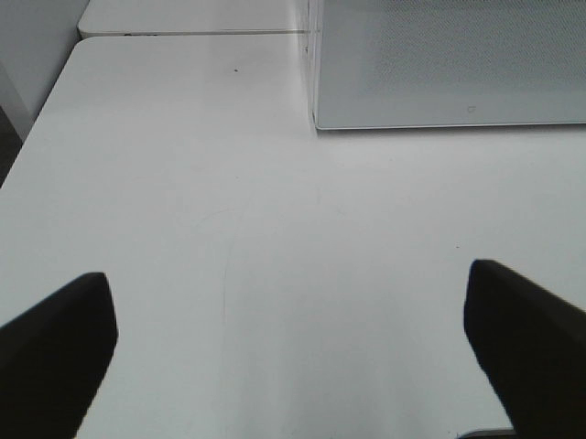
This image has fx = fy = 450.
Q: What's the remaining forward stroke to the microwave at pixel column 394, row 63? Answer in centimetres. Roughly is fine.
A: Around 37 centimetres.
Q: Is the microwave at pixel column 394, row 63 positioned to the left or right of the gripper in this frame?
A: Right.
